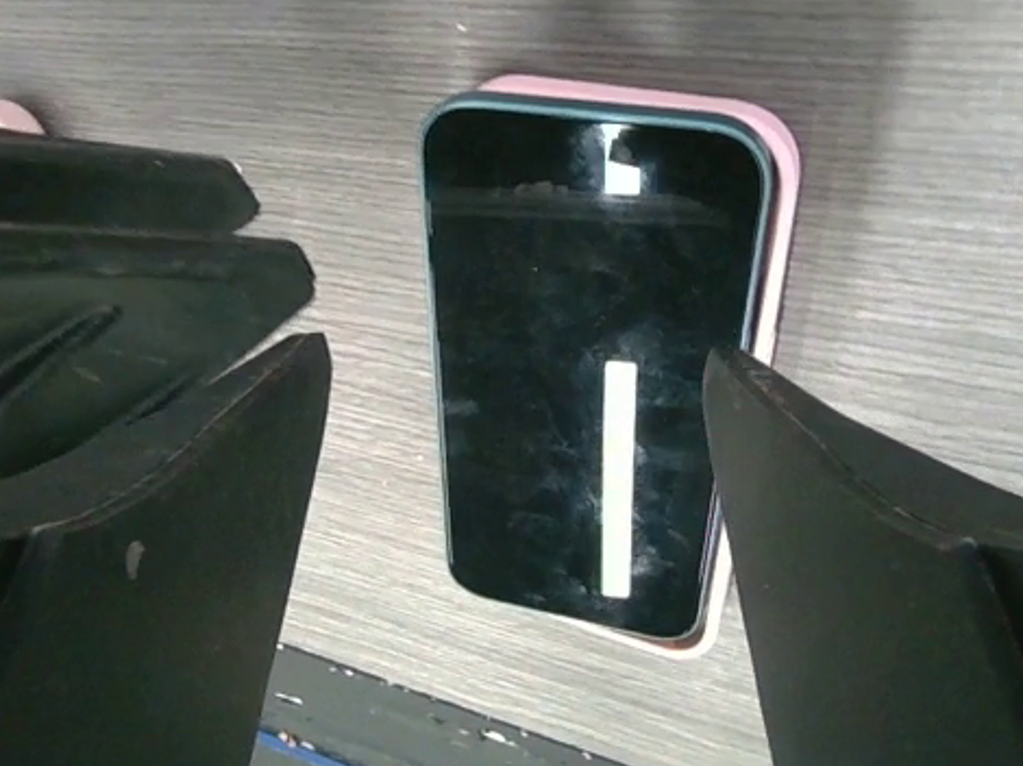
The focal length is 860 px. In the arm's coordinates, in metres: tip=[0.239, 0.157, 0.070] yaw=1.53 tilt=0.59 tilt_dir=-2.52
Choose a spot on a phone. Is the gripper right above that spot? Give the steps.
Phone: pixel (608, 220)
Spot straight below the gripper: (579, 284)
Gap right in the picture ≈ 0.005 m
Gap up in the picture ≈ 0.015 m
Picture right, in the arm's axes = (cos(yaw), sin(yaw)) = (cos(1.53), sin(1.53)) = (0.041, 0.999)
Picture up, in the arm's axes = (-sin(yaw), cos(yaw)) = (-0.999, 0.041)
Move = gap right × picture right + gap up × picture up = 0.005 × (0.041, 0.999) + 0.015 × (-0.999, 0.041) = (-0.015, 0.006) m
Target = tip + move = (0.239, 0.157) + (-0.015, 0.006) = (0.224, 0.163) m
Distance to move = √((-0.015)² + 0.006²) = 0.016 m
Lined up (within 0.02 m)? 0.016 < 0.02, so yes
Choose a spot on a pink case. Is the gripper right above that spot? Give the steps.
Pink case: pixel (758, 120)
Spot straight below the gripper: (579, 284)
Gap right in the picture ≈ 0.032 m
Gap up in the picture ≈ 0.036 m
Picture right, in the arm's axes = (cos(yaw), sin(yaw)) = (cos(1.53), sin(1.53)) = (0.041, 0.999)
Picture up, in the arm's axes = (-sin(yaw), cos(yaw)) = (-0.999, 0.041)
Move = gap right × picture right + gap up × picture up = 0.032 × (0.041, 0.999) + 0.036 × (-0.999, 0.041) = (-0.035, 0.033) m
Target = tip + move = (0.239, 0.157) + (-0.035, 0.033) = (0.204, 0.190) m
Distance to move = √((-0.035)² + 0.033²) = 0.048 m
Lined up (within 0.02 m)? 0.048 ≥ 0.02, so no
